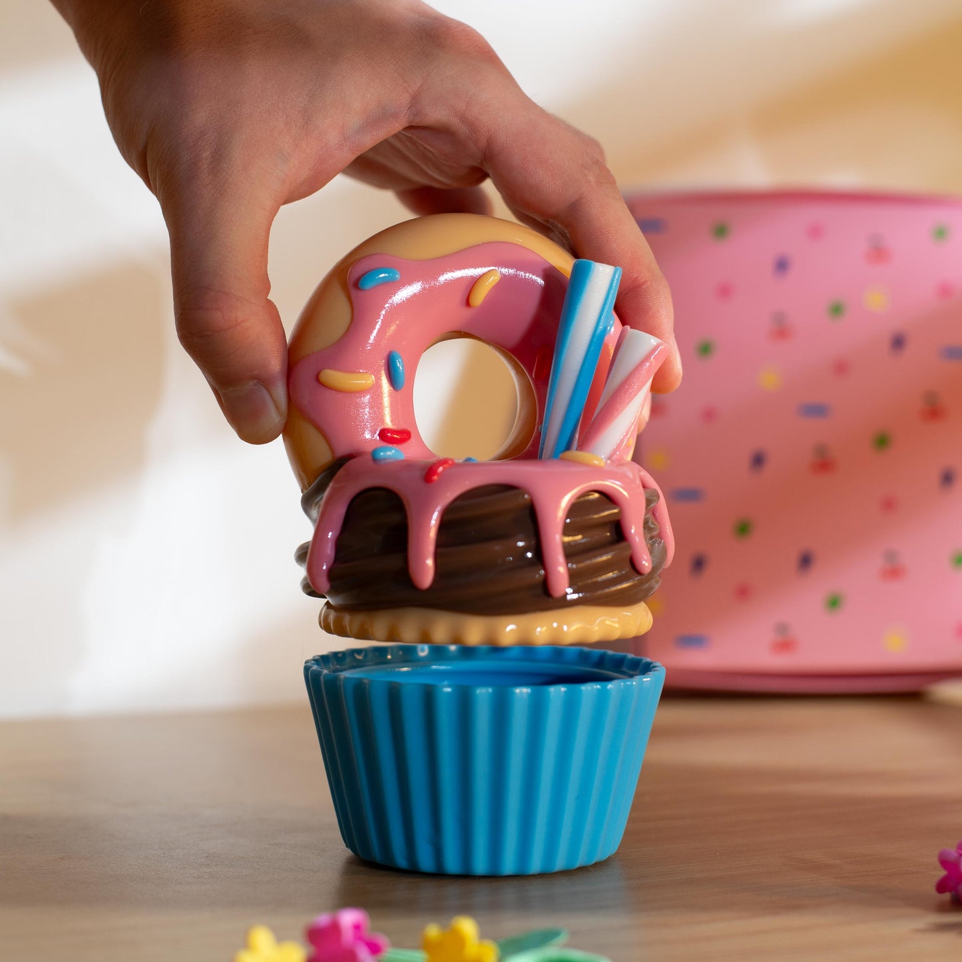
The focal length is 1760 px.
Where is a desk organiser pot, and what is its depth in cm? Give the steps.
Pixel: (483, 751)
Opposite edges: (321, 748), (642, 754)
Size in the image = sqrt((642 - 321)**2 + (754 - 748)**2) = 321 px
Physical size ~ 7.8 cm
Depth = focal length * physical size / size in the image = 1760 * 7.8 / 321 = 42.8 cm
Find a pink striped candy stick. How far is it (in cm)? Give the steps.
Pixel: (624, 395)
Opposite edges: (602, 457), (646, 334)
Size in the image = sqrt((646 - 602)**2 + (457 - 334)**2) = 131 px
Physical size ~ 3.3 cm
Depth = focal length * physical size / size in the image = 1760 * 3.3 / 131 = 44.3 cm
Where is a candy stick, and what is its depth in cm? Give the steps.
Pixel: (577, 351)
Opposite edges: (550, 457), (598, 265)
Size in the image = sqrt((598 - 550)**2 + (457 - 265)**2) = 198 px
Physical size ~ 5.0 cm
Depth = focal length * physical size / size in the image = 1760 * 5.0 / 198 = 44.4 cm
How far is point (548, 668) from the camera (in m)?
0.473
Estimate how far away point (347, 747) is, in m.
0.433
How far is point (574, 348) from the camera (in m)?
0.439
